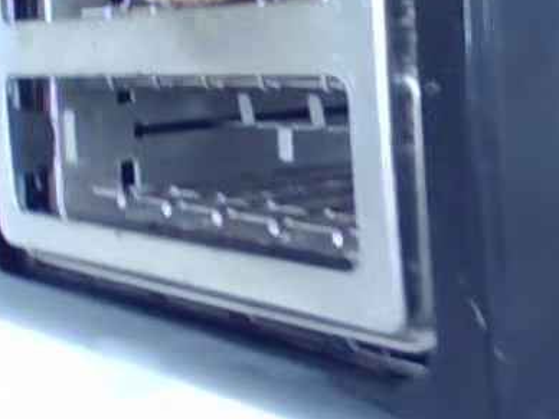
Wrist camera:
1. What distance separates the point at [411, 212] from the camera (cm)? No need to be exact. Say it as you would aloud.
thirty centimetres
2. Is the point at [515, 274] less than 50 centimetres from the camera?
yes
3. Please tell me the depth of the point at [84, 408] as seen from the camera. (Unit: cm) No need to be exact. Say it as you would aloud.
sixty-four centimetres
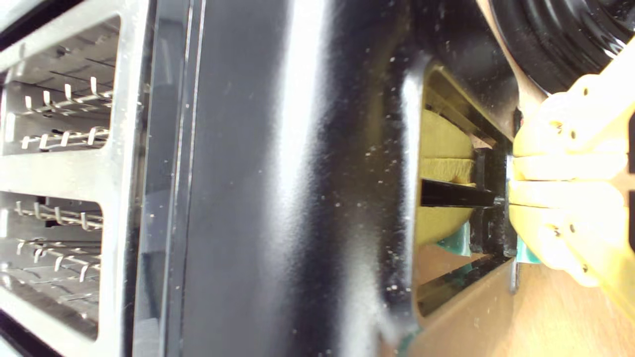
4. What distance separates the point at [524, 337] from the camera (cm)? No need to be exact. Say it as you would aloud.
twenty-seven centimetres
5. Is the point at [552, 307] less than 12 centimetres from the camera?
no
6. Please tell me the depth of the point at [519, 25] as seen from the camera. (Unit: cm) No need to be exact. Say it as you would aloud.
twenty-seven centimetres
